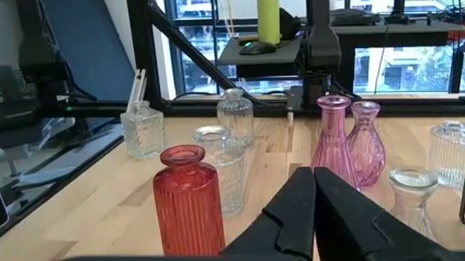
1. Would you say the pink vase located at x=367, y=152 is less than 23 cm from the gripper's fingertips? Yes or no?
No
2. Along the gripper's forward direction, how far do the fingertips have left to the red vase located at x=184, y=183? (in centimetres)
14.3 cm
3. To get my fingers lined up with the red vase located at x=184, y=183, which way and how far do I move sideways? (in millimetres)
Left by 86 mm
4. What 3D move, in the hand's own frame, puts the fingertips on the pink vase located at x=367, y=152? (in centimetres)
Right by 10.1 cm, down by 14.9 cm, forward by 32.9 cm
